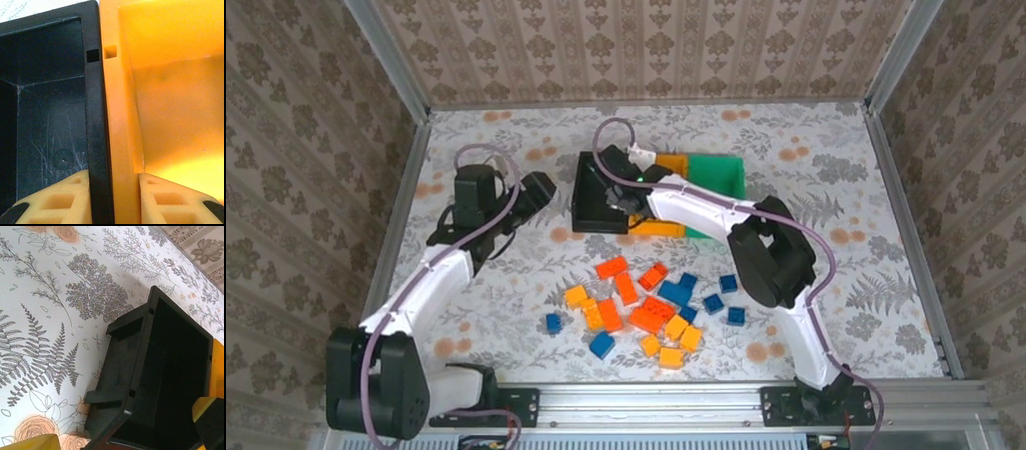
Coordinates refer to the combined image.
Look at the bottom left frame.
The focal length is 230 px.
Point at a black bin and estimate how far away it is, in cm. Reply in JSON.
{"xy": [156, 389], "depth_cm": 31.6}
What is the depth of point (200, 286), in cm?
48.2
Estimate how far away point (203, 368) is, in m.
0.282
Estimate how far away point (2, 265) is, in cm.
22.2
